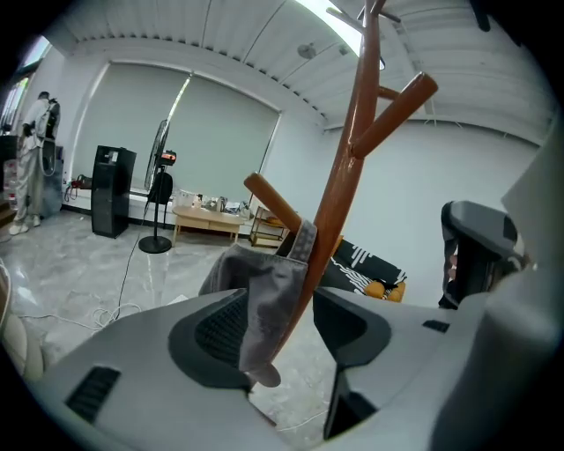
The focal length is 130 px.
How far is the point at x=296, y=140 from me, looking through this camera (feet)? Leave out the unit. -> 7.7
Please report the distance between the lens and the point at x=329, y=117. [feet] Leave out the unit. -> 7.5
What is the depth value of the point at x=394, y=277 (feet)? Leave out the unit. -> 4.2
Which one is closer to the lens, the point at x=293, y=151 or the point at x=267, y=188, in this image? -> point at x=267, y=188
What is the direct line distance between the point at x=329, y=117 and the point at x=296, y=140 (feet)? Leave out the unit. -> 3.0
